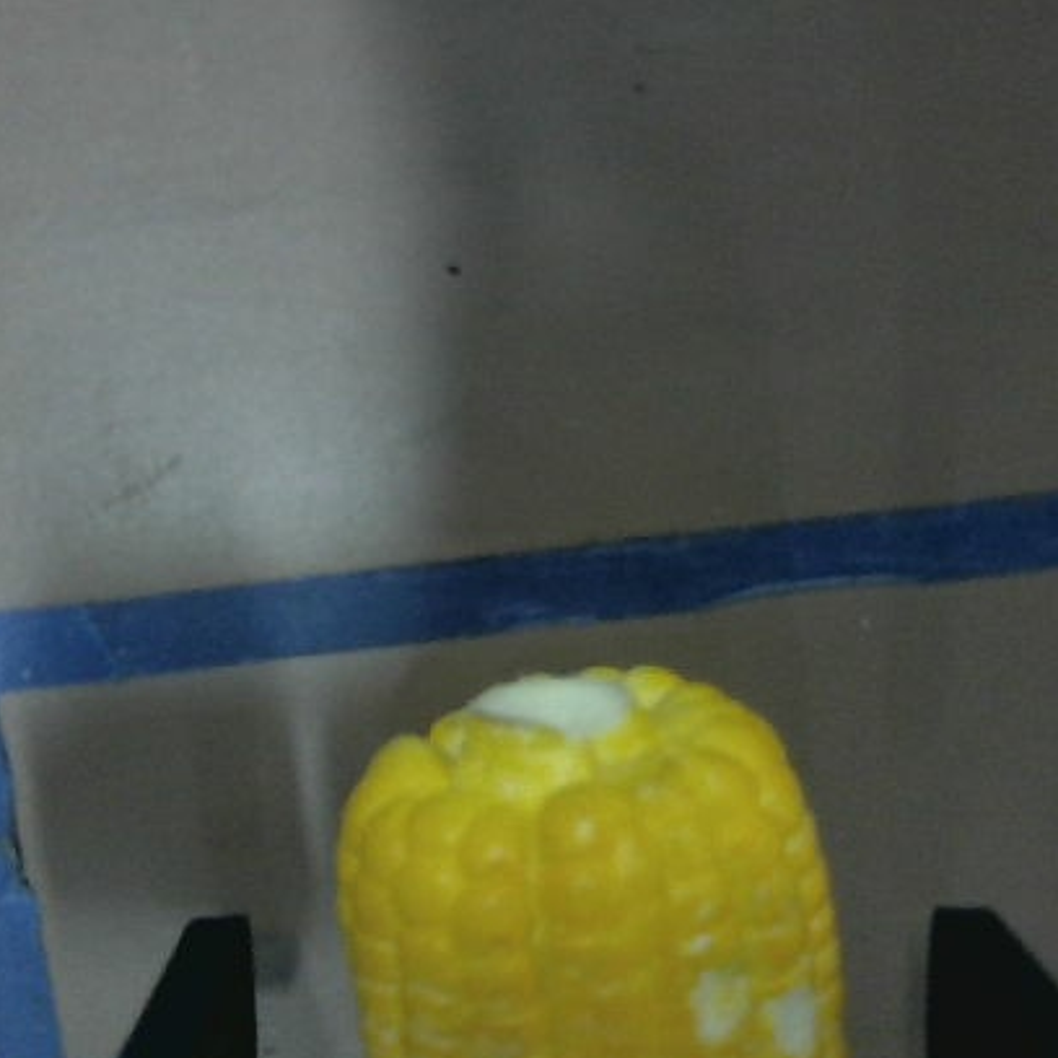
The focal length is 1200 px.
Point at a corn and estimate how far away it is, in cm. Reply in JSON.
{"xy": [589, 911], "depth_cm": 10.9}
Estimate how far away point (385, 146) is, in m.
0.135
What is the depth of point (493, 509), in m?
0.145
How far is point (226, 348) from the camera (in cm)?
13.8
